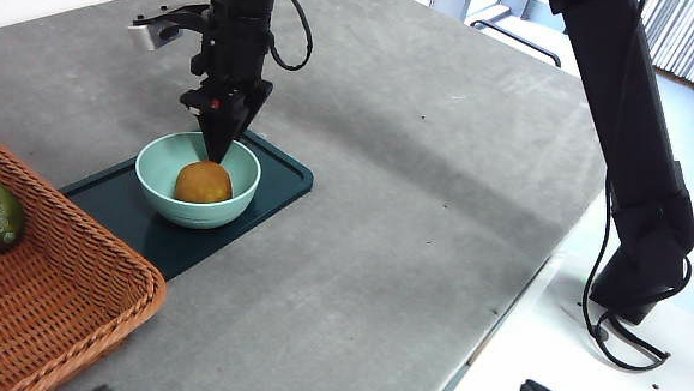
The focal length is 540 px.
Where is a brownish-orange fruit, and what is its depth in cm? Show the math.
Position in the image: (203, 181)
Edges: (176, 182), (230, 182)
Apparent span = 230 − 176 = 54 px
Actual span ≈ 5.3 cm
Distance from the camera = focal length × actual span / apparent span = 540 × 5.3 / 54 = 53.0 cm
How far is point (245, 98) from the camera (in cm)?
54.5
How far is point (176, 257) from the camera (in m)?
0.53
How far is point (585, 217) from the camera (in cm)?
68.3
